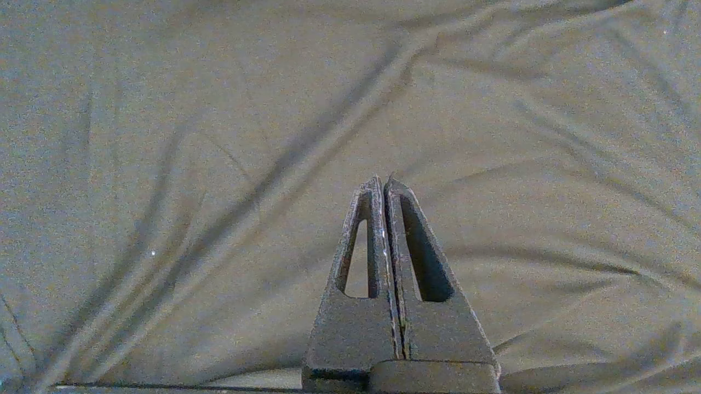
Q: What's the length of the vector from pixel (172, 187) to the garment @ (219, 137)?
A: My estimate is 41 millimeters.
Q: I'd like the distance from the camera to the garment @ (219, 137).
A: Close to 218 millimeters.
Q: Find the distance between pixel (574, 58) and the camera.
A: About 288 millimeters.
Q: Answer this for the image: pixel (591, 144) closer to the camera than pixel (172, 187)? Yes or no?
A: no
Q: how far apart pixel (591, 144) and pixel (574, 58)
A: Somewhere around 72 millimeters.
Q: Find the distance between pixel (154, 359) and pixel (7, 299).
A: Somewhere around 85 millimeters.
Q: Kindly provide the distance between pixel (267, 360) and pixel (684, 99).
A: Around 407 millimeters, point to point.
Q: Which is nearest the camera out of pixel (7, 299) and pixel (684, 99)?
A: Pixel (7, 299) is closest.
